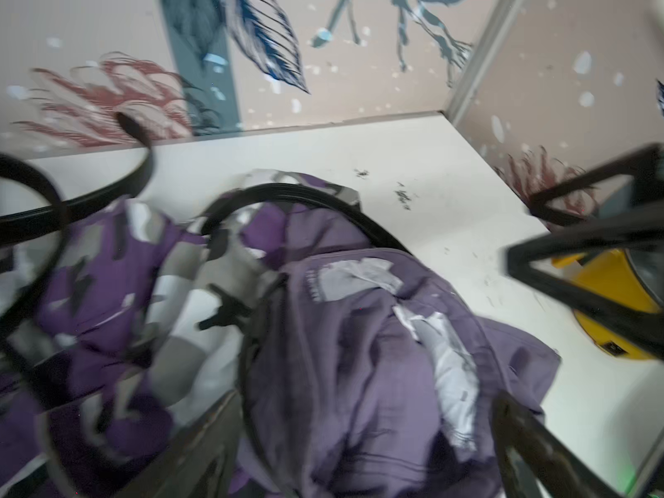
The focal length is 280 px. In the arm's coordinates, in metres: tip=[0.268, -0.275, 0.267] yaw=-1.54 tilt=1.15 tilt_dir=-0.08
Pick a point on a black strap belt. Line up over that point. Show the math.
Black strap belt: at (293, 189)
Where the gripper would land: (313, 443)
Error right in the image: about -0.052 m
Error up in the image: about 0.257 m
Image right, in the arm's axes = (cos(yaw), sin(yaw)) = (cos(-1.54), sin(-1.54)) = (0.031, -1.000)
Image up, in the arm's axes = (-sin(yaw), cos(yaw)) = (1.000, 0.031)
Move = error right * image right + error up * image up = -0.052 * (0.031, -1.000) + 0.257 * (1.000, 0.031) = (0.255, 0.060) m
Target = tip + move = (0.268, -0.275) + (0.255, 0.060) = (0.523, -0.215) m
Distance to move = sqrt(0.255^2 + 0.060^2) = 0.262 m
Already lined up (within 0.02 m)? 0.262 >= 0.02, so no
